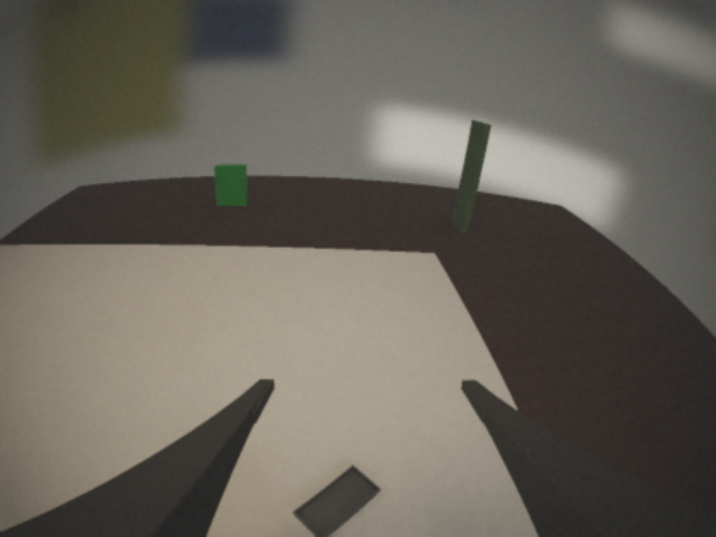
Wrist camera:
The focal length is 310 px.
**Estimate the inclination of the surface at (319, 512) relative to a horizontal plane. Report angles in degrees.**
around 0 degrees

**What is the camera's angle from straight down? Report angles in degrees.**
around 58 degrees

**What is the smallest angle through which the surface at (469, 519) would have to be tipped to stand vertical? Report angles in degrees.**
around 90 degrees

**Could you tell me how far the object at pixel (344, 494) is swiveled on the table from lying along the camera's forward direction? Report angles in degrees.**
around 41 degrees

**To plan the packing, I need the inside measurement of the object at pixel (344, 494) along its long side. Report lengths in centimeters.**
around 7cm

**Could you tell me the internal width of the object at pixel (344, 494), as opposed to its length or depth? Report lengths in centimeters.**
around 3cm

